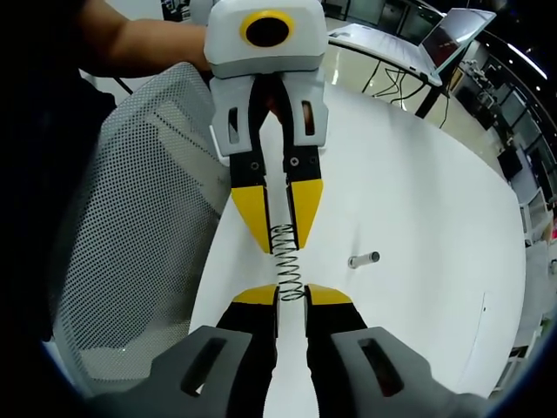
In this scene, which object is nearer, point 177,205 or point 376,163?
point 177,205

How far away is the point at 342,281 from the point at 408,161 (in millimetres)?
264

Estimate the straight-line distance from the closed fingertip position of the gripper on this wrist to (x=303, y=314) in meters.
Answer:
0.094

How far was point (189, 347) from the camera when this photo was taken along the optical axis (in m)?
0.043

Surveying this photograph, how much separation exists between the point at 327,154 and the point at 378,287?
0.703 feet

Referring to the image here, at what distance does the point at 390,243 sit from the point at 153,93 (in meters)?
0.349

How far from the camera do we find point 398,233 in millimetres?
237

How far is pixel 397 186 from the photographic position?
27.0cm

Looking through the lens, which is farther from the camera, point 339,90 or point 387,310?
point 339,90

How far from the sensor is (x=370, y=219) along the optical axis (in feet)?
0.801

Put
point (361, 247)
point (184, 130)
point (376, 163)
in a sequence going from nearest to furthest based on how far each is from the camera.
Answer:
point (184, 130), point (361, 247), point (376, 163)

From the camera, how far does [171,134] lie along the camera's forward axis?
0.562 ft

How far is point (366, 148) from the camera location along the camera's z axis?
11.72 inches

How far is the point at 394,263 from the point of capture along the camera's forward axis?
0.719 feet

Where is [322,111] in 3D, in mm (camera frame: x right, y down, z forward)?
(25, -65, 111)

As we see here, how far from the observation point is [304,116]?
11.1cm

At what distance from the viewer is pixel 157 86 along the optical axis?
125 millimetres

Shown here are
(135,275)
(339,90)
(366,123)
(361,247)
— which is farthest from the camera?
(339,90)

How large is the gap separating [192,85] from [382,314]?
37.2 centimetres

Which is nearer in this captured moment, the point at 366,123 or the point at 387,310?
the point at 387,310

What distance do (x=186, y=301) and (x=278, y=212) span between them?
19.8 cm

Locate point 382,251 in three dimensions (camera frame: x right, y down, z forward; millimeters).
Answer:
(134, 61, 226)

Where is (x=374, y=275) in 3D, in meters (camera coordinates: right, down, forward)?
(0.118, 0.091, 0.212)

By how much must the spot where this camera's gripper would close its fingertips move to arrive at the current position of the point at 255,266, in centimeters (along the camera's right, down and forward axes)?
(-4.0, 1.0, 8.6)

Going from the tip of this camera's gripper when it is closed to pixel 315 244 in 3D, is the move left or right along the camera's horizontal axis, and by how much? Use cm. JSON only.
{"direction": "right", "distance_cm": 3.4}

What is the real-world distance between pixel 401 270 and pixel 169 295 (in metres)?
0.323

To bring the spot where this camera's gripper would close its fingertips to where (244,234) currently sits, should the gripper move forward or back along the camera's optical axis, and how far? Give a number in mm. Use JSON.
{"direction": "forward", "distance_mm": 102}
